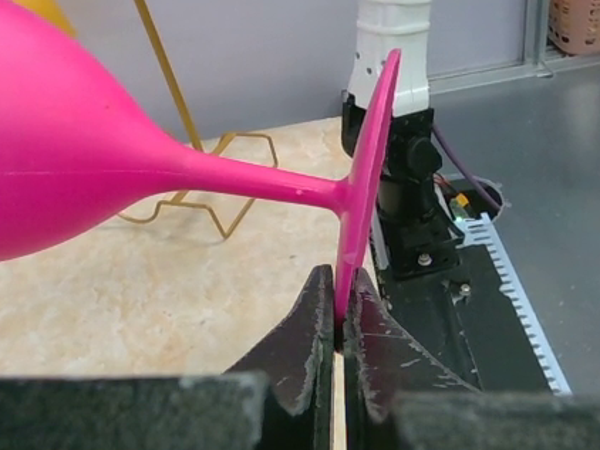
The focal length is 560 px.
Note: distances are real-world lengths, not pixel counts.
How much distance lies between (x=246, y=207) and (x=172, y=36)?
295 millimetres

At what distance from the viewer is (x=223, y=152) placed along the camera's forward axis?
2.630 feet

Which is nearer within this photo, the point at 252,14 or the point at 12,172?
the point at 12,172

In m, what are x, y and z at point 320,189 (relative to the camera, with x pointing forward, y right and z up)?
(0.134, 0.005, 0.009)

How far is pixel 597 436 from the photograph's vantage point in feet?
0.103

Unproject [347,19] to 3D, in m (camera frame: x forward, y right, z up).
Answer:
(0.787, 0.069, 0.296)

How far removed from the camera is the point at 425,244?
1.839 feet

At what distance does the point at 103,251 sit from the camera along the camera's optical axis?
683 mm

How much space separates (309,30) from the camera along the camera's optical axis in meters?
0.797

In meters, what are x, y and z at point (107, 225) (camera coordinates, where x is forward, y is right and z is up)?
(0.723, -0.244, 0.000)

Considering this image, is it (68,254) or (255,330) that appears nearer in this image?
(255,330)

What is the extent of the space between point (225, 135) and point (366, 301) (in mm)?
746

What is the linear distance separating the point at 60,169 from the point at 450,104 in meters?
0.722

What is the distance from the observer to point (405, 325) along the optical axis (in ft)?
1.666

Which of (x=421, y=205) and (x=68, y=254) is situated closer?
(x=421, y=205)

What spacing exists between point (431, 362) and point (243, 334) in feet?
1.550

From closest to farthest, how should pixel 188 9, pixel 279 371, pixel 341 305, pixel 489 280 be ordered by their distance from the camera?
1. pixel 279 371
2. pixel 341 305
3. pixel 489 280
4. pixel 188 9

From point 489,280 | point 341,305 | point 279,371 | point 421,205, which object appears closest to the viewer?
point 279,371

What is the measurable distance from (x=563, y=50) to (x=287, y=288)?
0.583m

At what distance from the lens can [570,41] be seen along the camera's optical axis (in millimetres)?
792

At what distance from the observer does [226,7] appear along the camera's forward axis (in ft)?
2.539

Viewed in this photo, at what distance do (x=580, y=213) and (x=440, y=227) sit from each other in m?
0.151

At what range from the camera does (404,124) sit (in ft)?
1.631
